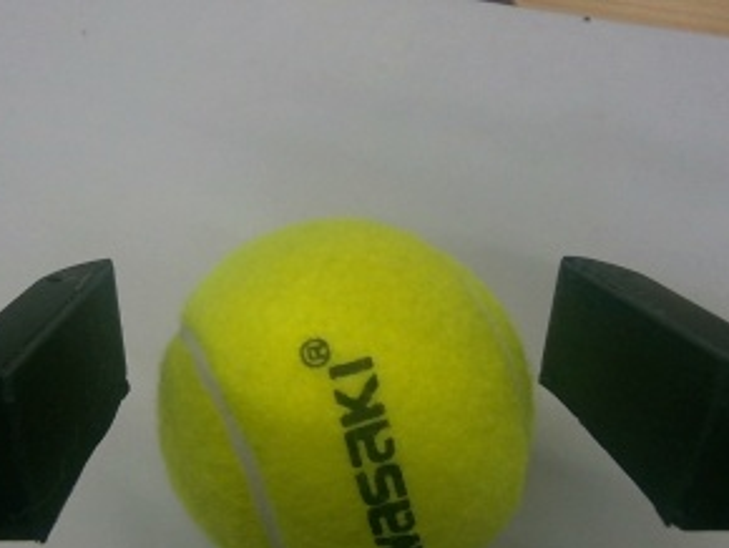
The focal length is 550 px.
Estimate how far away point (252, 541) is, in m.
0.080
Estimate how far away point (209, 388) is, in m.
0.080
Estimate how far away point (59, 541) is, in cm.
13.4
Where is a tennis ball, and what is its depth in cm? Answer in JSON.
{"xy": [345, 411], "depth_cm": 7.2}
